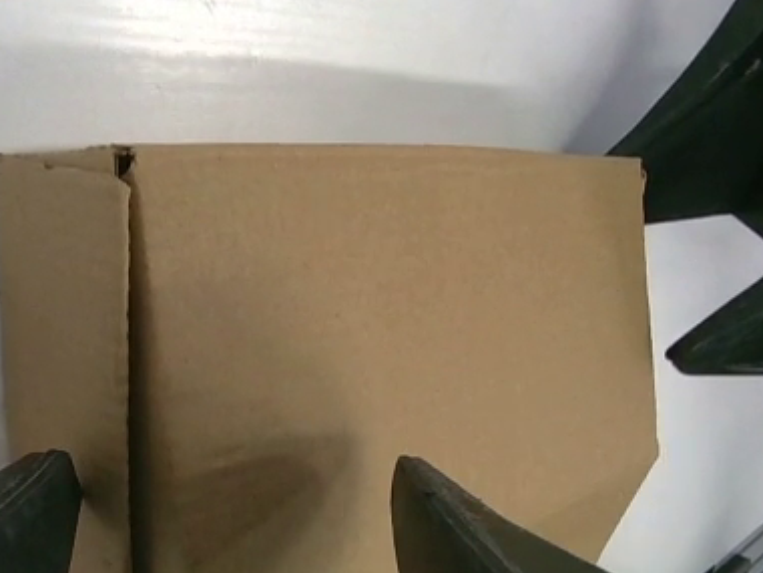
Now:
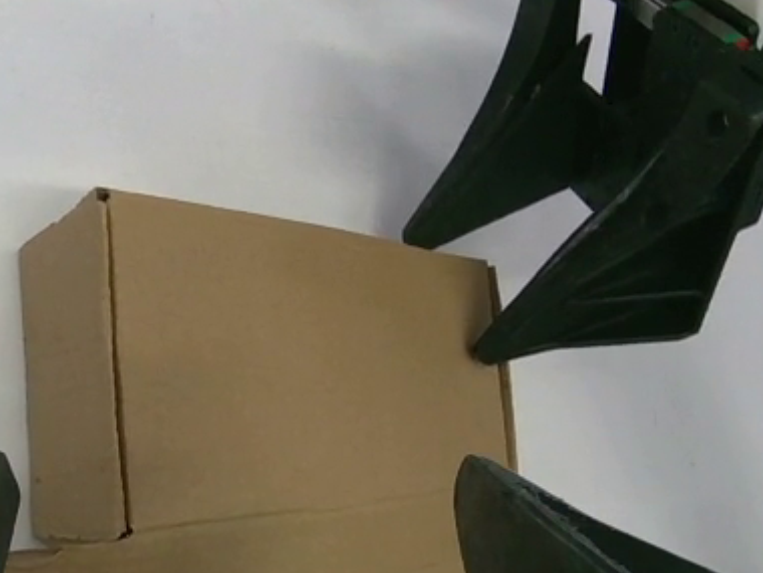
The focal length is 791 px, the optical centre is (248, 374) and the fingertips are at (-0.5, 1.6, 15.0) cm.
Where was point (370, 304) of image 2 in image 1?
[507, 255]
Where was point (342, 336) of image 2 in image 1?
[463, 305]
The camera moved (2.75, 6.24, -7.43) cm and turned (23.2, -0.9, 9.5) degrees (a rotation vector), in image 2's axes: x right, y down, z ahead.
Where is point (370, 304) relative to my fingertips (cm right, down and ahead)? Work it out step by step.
Same point in image 1: (507, 255)
Lens distortion: small
Without the rotation = (507, 255) rotated by (-23.2, 0.9, -9.5) degrees = (527, 536)
Parallax in y = 536 − 304 = 232 px
Pixels from centre = 536 − 374 = 162 px
Depth = (focal length × move down − pixels from centre × move ahead) ÷ parallax = (791 × 6.24 − 162 × (-7.43)) ÷ 232 = (4935.84 − (-1203.66)) ÷ 232 = 6139.5 ÷ 232 = 26.5 cm
Right of the camera = (x − centre x) × depth ÷ focal length = (370 − 248) × 26.5 ÷ 791 = 4.1 cm
Down from the camera = (y − centre y) × depth ÷ focal length = (304 − 374) × 26.5 ÷ 791 = -2.3 cm
From the fingertips = (right, down, depth) − fingertips = (4.1, -2.3, 26.5) − (-0.5, 1.6, 15.0) = (4.6, -3.9, 11.5) cm
Is that point where the fingertips would close? no
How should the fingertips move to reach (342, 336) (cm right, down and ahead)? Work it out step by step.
Same point in image 1: (463, 305)
Lens distortion: small
Without the rotation = (463, 305) rotated by (-23.2, 0.9, -9.5) degrees = (498, 595)
Parallax in y = 595 − 336 = 259 px
Pixels from centre = 595 − 374 = 221 px
Depth = (focal length × move down − pixels from centre × move ahead) ÷ parallax = (791 × 6.24 − 221 × (-7.43)) ÷ 259 = (4935.84 − (-1642.03)) ÷ 259 = 6577.87 ÷ 259 = 25.4 cm
Right of the camera = (x − centre x) × depth ÷ focal length = (342 − 248) × 25.4 ÷ 791 = 3.0 cm
Down from the camera = (y − centre y) × depth ÷ focal length = (336 − 374) × 25.4 ÷ 791 = -1.2 cm
From the fingertips = (right, down, depth) − fingertips = (3.0, -1.2, 25.4) − (-0.5, 1.6, 15.0) = (3.5, -2.8, 10.4) cm
Is that point where the fingertips would close? no
